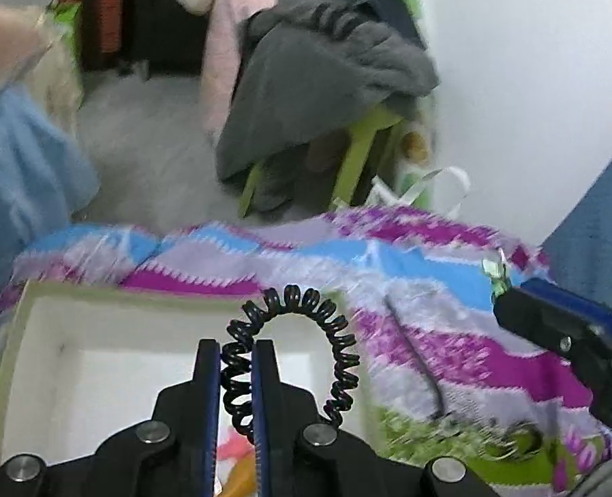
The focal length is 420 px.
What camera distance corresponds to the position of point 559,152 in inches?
24.88

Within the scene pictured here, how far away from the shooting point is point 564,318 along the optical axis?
13.9 cm

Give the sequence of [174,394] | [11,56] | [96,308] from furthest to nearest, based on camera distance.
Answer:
[11,56], [96,308], [174,394]

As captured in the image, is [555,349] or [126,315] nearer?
[555,349]

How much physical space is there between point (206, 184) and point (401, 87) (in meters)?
0.63

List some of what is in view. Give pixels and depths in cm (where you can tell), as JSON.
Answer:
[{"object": "black coiled hair tie", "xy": [332, 331]}, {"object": "striped bedspread", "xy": [456, 340], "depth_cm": 45.4}, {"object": "white box", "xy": [75, 375], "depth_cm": 31.6}]

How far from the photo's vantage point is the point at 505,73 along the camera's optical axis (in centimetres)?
73.5

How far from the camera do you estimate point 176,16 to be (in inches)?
48.74

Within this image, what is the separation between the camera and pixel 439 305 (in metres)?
0.47

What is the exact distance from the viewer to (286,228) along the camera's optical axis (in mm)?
620

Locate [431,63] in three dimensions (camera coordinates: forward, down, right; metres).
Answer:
(0.750, -0.358, 0.261)

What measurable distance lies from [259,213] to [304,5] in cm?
54.8

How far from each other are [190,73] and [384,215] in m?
1.26

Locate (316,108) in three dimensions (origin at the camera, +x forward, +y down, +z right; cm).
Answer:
(74.7, -25.8, 2.5)

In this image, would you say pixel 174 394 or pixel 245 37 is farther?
pixel 245 37

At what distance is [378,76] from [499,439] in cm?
59.4

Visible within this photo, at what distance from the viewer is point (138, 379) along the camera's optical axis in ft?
1.09

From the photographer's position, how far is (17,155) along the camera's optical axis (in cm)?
39.4
